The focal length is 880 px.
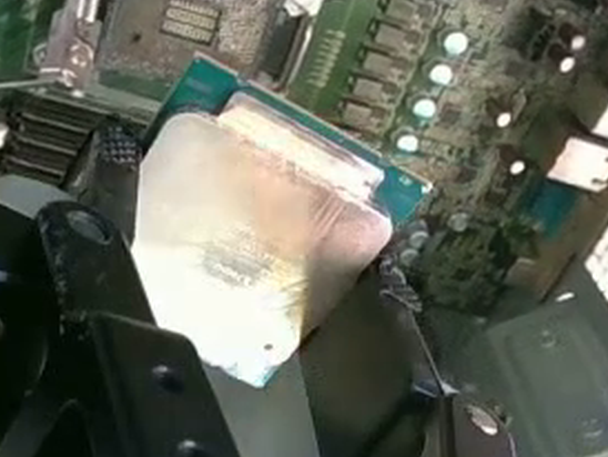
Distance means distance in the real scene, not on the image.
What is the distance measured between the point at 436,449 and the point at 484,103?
24.9cm

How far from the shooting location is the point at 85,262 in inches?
4.02

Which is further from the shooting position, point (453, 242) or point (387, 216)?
point (453, 242)

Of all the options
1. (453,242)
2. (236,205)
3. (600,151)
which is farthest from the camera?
(453,242)

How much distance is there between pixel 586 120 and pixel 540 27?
0.037 metres

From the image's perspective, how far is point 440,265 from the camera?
38.4 centimetres

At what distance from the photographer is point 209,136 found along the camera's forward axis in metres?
0.135

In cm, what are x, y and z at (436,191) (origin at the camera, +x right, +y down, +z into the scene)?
(5.2, -1.4, 36.5)

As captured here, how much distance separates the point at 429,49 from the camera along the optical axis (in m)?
0.333

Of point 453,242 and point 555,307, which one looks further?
point 453,242

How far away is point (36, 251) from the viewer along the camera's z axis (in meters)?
0.106

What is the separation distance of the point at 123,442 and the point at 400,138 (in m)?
0.278

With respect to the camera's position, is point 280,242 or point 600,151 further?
point 600,151

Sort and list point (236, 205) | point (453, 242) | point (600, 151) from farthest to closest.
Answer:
point (453, 242)
point (600, 151)
point (236, 205)

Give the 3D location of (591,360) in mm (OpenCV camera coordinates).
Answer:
(96, 45, 311)

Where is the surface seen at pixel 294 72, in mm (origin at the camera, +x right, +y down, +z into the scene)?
(-4, -56, 324)

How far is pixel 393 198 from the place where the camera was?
0.146 meters

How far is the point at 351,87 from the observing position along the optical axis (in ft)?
1.096

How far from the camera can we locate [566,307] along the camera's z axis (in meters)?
0.337

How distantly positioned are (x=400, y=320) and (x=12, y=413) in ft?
0.213

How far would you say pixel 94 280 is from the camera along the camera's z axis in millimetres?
99

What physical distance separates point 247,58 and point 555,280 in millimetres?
147

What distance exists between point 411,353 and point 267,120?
4.1 cm
